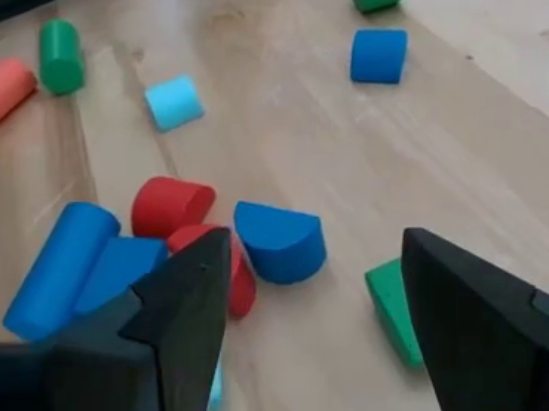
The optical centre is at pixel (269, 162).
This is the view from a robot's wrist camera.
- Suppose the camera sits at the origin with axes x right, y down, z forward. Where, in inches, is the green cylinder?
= (-5.9, -3.0, 13.3)
